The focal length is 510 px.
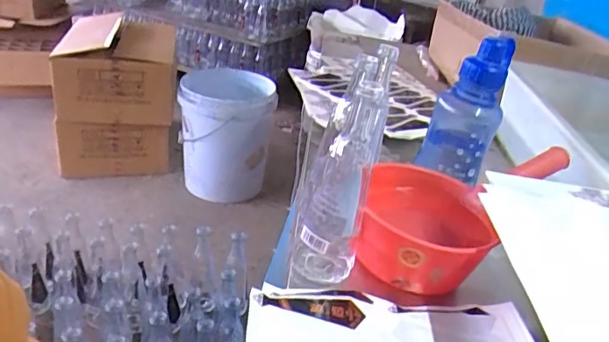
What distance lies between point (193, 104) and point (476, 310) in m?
1.30

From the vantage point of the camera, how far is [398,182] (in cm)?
66.5

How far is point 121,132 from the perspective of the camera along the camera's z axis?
5.703 ft

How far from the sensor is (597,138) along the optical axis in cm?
111.1

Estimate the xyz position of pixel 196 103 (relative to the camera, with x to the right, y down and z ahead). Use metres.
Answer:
(-0.354, -0.219, 1.658)

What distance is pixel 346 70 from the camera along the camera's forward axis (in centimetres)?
119.4

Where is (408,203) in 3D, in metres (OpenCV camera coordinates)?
(0.138, 0.043, 0.674)

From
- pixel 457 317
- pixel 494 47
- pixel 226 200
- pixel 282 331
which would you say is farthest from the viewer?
pixel 226 200

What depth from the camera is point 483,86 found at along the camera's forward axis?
68.1 cm

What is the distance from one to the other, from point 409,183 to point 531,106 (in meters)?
0.32

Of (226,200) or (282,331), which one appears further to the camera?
(226,200)

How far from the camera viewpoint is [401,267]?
54.2cm

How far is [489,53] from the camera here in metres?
0.67

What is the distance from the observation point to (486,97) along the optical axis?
0.69 meters

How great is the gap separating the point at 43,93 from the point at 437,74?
1.65m

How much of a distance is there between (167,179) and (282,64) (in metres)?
1.12

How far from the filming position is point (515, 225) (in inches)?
22.39

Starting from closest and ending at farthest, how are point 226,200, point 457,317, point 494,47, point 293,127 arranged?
point 457,317 → point 494,47 → point 226,200 → point 293,127

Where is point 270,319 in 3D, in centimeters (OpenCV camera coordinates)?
(-3.2, 14.3, 48.7)

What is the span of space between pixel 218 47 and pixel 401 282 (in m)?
2.23

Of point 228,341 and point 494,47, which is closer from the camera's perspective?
point 494,47

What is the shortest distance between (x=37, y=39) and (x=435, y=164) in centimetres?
228.3

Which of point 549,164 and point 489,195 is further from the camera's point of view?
point 549,164
